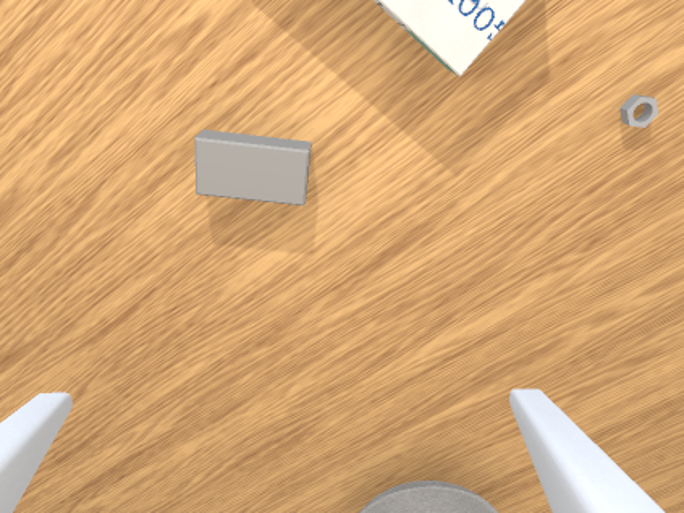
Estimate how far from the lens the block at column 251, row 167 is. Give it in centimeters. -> 27.6
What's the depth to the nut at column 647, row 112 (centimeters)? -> 28.1
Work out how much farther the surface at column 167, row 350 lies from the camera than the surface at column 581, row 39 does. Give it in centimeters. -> 9.4
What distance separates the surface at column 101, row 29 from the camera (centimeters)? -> 26.2
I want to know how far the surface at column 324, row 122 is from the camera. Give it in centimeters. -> 28.6
